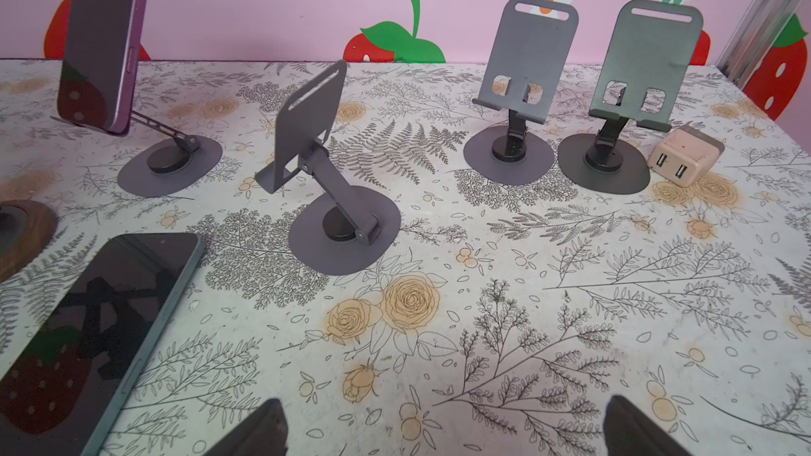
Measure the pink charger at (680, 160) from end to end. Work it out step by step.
Real span ≈ 4.8 cm
Opposite edges: (668, 180), (699, 132)
Span in the image = √((699 - 668)² + (180 - 132)²) = 57 px
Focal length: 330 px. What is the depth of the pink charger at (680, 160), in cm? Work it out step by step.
Distance from the camera = focal length × real span / span in the image = 330 × 4.8 / 57 = 27.8 cm
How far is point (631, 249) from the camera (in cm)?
24.8
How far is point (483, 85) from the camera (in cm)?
27.1
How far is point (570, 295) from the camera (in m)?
0.223
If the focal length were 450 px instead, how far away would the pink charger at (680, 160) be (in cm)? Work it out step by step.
Distance from the camera = focal length × real span / span in the image = 450 × 4.8 / 57 = 37.9 cm
